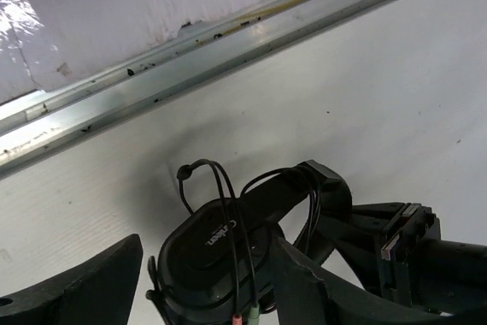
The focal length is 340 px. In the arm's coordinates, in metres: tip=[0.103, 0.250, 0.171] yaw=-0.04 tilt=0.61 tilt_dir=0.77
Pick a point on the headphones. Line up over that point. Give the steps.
Headphones: pixel (212, 292)
Going straight down, the gripper lands at: (128, 150)
Error right in the picture ≈ 0.015 m
Error up in the picture ≈ -0.053 m
Picture right, in the arm's axes = (cos(yaw), sin(yaw)) = (cos(-0.04), sin(-0.04)) = (0.999, -0.040)
Picture up, in the arm's axes = (-sin(yaw), cos(yaw)) = (0.040, 0.999)
Move = error right × picture right + error up × picture up = 0.015 × (0.999, -0.040) + (-0.053) × (0.040, 0.999) = (0.013, -0.054) m
New position = tip + move = (0.103, 0.250) + (0.013, -0.054) = (0.116, 0.196) m
Length of the move = √(0.013² + (-0.054)²) = 0.056 m
Lined up before moving (within 0.02 m)? 0.056 ≥ 0.02, so no
